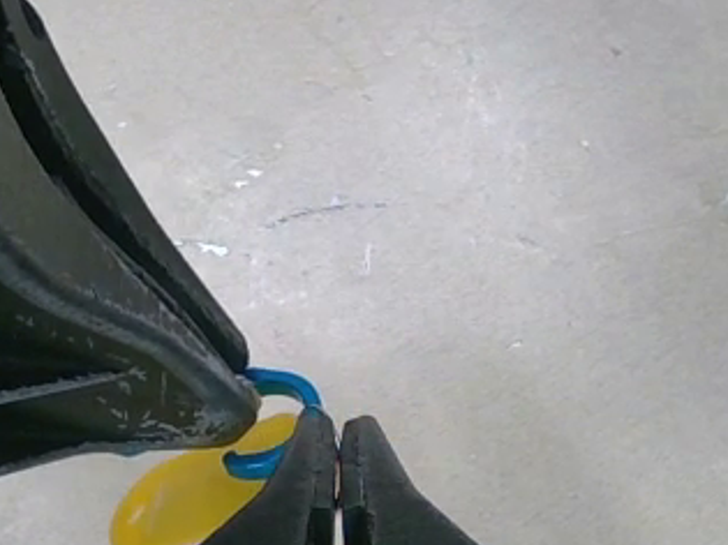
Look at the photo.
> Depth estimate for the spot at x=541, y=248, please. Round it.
0.25 m
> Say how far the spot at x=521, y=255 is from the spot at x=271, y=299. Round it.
0.07 m
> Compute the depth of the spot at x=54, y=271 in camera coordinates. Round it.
0.09 m
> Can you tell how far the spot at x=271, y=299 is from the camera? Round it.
0.25 m
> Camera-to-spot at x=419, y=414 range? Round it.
0.24 m
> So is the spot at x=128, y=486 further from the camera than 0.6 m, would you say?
nope
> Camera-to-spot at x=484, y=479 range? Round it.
0.23 m
